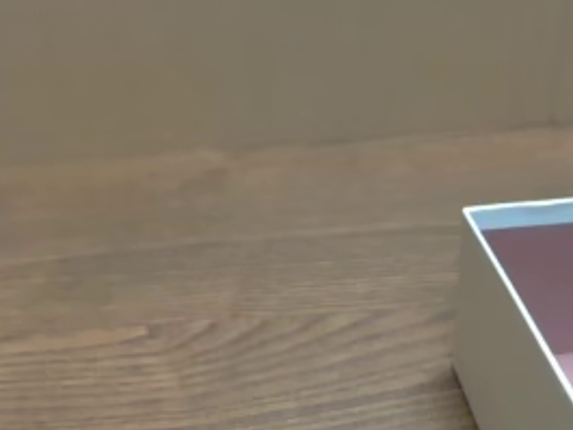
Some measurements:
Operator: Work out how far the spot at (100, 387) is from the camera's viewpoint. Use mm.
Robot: The depth is 354 millimeters.
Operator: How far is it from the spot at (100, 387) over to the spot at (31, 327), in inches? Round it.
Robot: ~3 inches
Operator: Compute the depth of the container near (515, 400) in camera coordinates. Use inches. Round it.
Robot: 10 inches or so.
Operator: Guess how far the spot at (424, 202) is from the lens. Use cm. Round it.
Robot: Close to 50 centimeters.
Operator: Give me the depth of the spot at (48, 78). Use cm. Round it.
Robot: Maybe 57 centimeters.
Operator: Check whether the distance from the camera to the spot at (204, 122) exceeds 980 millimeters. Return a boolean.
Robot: false
